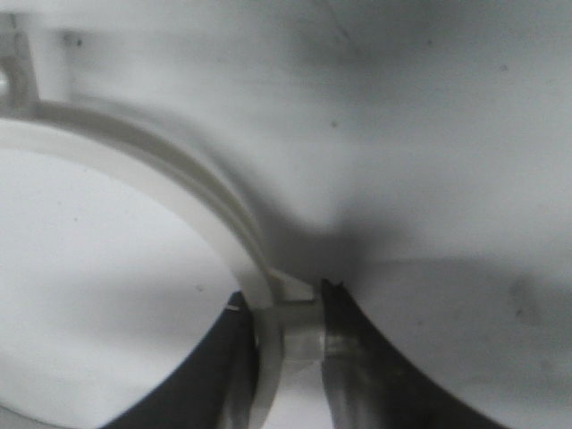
Which one is closer up, point (122, 31) or point (450, 367)?
point (122, 31)
Determine whether point (383, 106) is positioned farther from the camera than point (21, 138). (yes/no)
yes
What's the camera's distance to point (433, 122)? A rough figure will do.
111 millimeters
At what distance from the camera does point (430, 351) appear? A rough figure will do.
131 millimeters
What depth would a depth sensor at the camera report for point (513, 179)? A rough figure will do.
114 millimeters
Estimate, in the real 3D scene, the distance from point (513, 179) to point (433, 122). A rough figure will do.
26 millimeters
Next, the distance between point (21, 138) and point (450, 367). A rough figure will do.
127 millimeters
